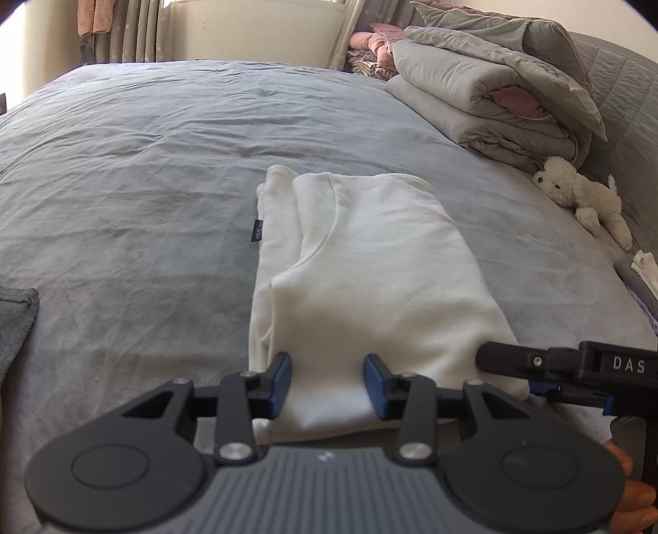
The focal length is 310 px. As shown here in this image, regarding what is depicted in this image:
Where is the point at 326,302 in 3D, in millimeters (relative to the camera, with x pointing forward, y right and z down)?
(164, 1, 7)

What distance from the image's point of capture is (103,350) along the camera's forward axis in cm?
15.0

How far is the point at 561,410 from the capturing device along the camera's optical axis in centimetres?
18.4

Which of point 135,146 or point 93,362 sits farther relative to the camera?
point 135,146

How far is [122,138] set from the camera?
1.134 feet

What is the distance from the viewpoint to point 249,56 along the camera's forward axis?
177.3cm

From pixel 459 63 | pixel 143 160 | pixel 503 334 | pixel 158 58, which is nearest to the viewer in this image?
pixel 503 334

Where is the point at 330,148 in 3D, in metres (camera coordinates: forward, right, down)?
(0.418, 0.008, -0.207)

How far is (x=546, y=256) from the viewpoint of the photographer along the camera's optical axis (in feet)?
1.180

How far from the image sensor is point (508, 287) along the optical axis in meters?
0.284

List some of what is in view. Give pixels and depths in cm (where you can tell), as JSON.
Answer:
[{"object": "grey cloth", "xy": [17, 321]}, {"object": "white plush toy", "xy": [584, 193]}, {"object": "grey bed sheet", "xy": [144, 185], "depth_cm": 27.1}, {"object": "white garment", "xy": [370, 267], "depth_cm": 19.0}]

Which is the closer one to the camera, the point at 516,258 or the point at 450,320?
the point at 450,320

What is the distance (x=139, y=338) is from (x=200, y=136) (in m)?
0.333

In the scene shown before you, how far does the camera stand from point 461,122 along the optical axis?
0.616 meters

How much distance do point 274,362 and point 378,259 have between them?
98 mm

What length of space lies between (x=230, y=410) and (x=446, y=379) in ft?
0.393

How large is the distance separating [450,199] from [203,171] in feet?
1.055

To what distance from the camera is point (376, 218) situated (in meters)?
0.232
